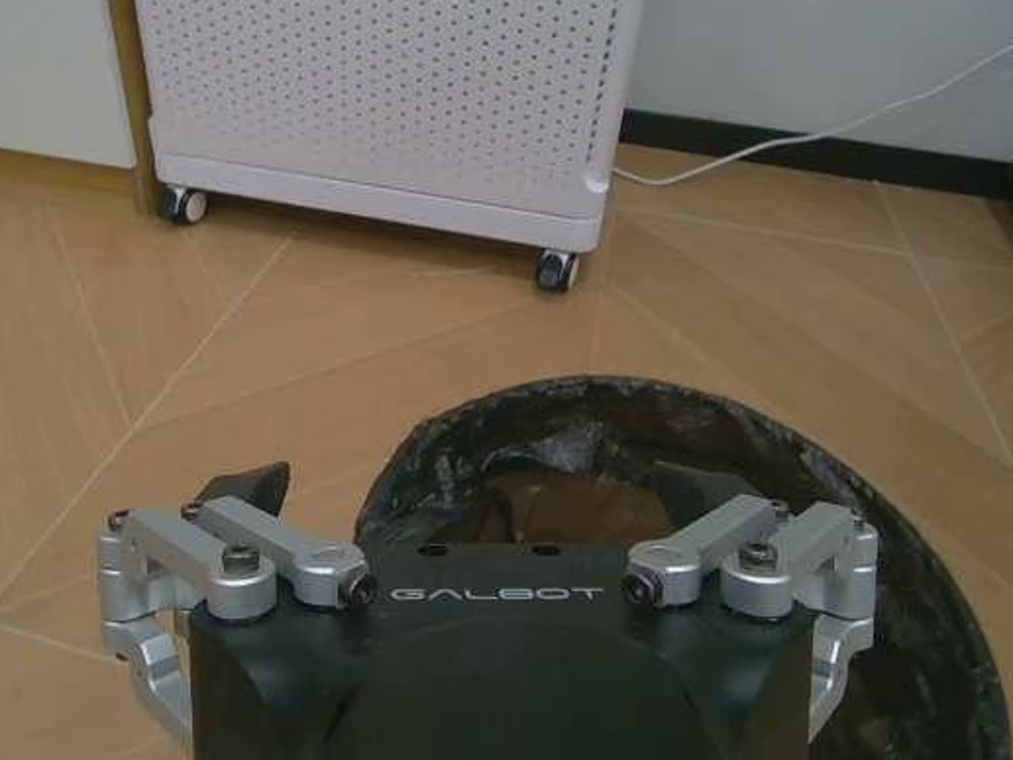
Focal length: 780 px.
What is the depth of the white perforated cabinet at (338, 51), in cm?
87.3
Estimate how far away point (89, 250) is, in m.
0.95
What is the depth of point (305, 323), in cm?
85.4
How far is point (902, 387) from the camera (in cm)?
81.2
